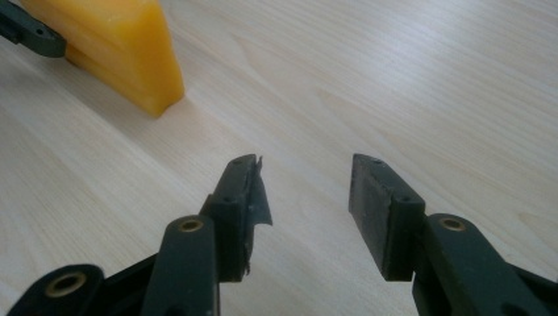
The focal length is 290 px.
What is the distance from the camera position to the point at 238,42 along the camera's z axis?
23.0cm

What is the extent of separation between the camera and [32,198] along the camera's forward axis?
0.525 feet

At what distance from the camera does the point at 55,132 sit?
180 mm

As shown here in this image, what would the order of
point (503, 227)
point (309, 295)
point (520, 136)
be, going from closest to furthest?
point (309, 295) → point (503, 227) → point (520, 136)

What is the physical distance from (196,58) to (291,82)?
0.075 m

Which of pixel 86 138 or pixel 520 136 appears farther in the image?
pixel 520 136

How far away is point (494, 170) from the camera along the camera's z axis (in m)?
0.191

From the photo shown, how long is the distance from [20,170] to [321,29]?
0.774ft

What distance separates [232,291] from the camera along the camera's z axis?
0.477 ft

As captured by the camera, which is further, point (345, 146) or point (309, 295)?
point (345, 146)

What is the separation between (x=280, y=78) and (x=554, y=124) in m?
0.209

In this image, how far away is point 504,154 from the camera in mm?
197

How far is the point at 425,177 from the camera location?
18.5 cm

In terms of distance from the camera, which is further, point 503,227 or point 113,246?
point 503,227

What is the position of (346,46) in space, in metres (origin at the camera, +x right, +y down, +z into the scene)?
(0.057, -0.092, 0.238)

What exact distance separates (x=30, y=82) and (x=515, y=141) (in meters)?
0.344

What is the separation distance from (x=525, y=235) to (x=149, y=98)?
0.802 ft

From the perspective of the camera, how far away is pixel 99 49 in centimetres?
16.5

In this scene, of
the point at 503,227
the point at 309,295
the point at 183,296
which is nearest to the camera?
the point at 183,296

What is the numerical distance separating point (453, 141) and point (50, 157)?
26.3 centimetres

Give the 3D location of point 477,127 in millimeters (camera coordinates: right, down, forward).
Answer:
(145, -22, 207)

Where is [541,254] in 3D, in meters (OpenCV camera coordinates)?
(0.154, 0.057, 0.166)

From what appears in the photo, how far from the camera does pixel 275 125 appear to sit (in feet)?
0.639
